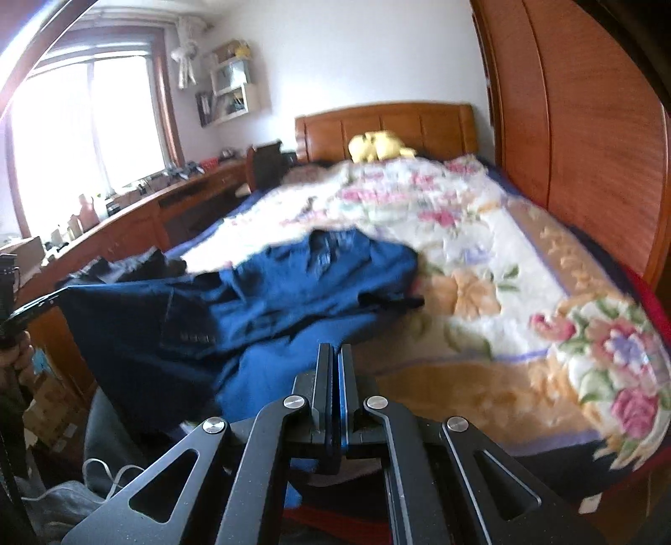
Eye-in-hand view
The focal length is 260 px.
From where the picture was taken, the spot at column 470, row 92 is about 133 cm away.
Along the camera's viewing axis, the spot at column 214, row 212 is 169 cm out.
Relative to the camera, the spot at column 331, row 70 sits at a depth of 151 cm.
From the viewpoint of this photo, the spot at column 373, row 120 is 162 cm away.
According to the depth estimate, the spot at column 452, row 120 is 145 cm from the camera.
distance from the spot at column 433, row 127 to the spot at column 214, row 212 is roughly 164 cm
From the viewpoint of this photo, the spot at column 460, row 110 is 140 cm away.
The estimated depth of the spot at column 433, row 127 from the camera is 152 cm.
